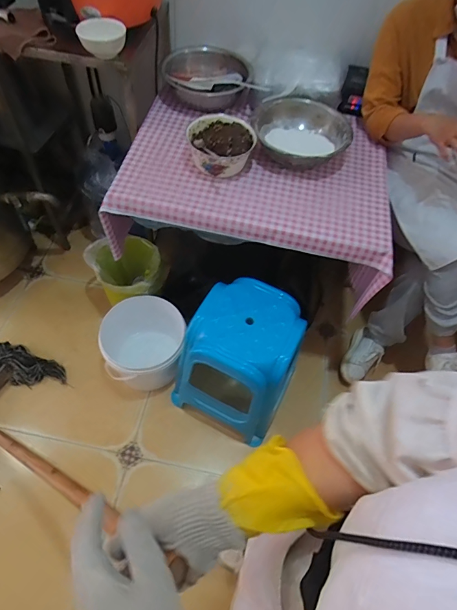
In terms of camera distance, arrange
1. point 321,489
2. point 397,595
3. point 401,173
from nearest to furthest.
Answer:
point 397,595 → point 321,489 → point 401,173

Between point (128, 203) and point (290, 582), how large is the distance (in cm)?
82.3

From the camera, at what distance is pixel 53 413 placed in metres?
1.280

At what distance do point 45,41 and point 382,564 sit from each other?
124.3cm

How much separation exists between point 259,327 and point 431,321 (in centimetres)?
51.4

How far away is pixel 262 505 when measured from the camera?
0.350 meters

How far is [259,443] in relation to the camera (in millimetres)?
1247

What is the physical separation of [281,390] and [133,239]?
71.0 cm

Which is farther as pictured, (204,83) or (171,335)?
(171,335)

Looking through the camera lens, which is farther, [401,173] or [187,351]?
[401,173]

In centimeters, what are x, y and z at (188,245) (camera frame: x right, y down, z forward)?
(-15.0, -22.5, 141.6)

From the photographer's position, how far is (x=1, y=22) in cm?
99.8

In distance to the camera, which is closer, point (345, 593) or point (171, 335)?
point (345, 593)

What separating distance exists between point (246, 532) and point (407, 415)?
191 mm

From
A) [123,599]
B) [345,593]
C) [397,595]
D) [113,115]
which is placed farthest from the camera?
[113,115]

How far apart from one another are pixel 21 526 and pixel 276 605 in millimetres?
1011

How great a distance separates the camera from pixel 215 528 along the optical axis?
36.4cm

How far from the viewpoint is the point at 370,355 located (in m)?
1.342

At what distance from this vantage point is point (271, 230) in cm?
91.7

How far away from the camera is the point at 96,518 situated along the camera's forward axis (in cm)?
33.9

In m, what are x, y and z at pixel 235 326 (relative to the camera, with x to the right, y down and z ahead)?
(0.020, 0.055, 0.991)

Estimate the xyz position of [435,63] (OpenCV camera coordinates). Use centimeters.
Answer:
(56.7, -66.1, 103.1)

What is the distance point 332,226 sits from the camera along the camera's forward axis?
926mm
